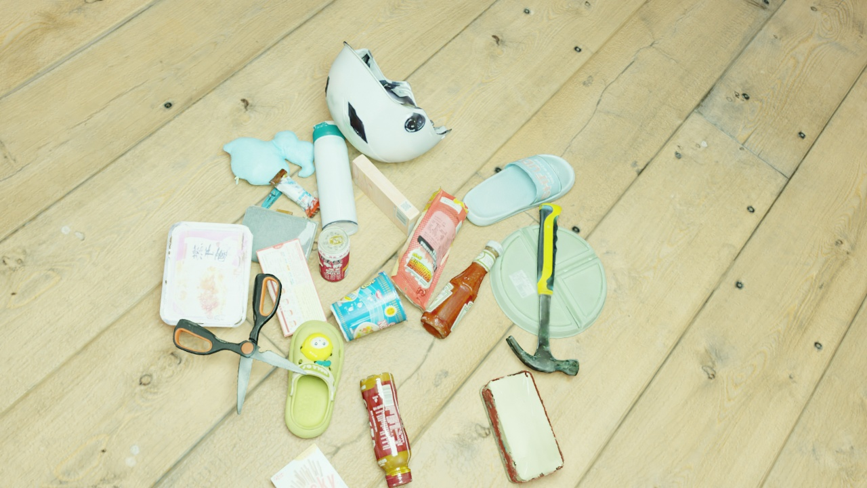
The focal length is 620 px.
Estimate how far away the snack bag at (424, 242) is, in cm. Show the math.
Edges: (450, 195), (406, 298)
Physical size ≈ 20.1 cm
Size in the image = sqrt((450 - 406)^2 + (298 - 195)^2) = 112 px
Distance = focal length * physical size / size in the image = 620 * 20.1 / 112 = 111.3 cm
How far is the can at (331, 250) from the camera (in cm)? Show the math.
Edges: (333, 226), (333, 282)
Physical size ≈ 9.6 cm
Size in the image = 282 - 226 = 56 px
Distance = focal length * physical size / size in the image = 620 * 9.6 / 56 = 106.3 cm
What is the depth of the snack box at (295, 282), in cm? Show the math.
Edges: (262, 248), (292, 335)
Physical size ≈ 15.8 cm
Size in the image = sqrt((292 - 262)^2 + (335 - 248)^2) = 92 px
Distance = focal length * physical size / size in the image = 620 * 15.8 / 92 = 106.5 cm
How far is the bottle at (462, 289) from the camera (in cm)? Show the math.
Edges: (500, 244), (429, 333)
Physical size ≈ 20.5 cm
Size in the image = sqrt((500 - 429)^2 + (333 - 244)^2) = 114 px
Distance = focal length * physical size / size in the image = 620 * 20.5 / 114 = 111.5 cm
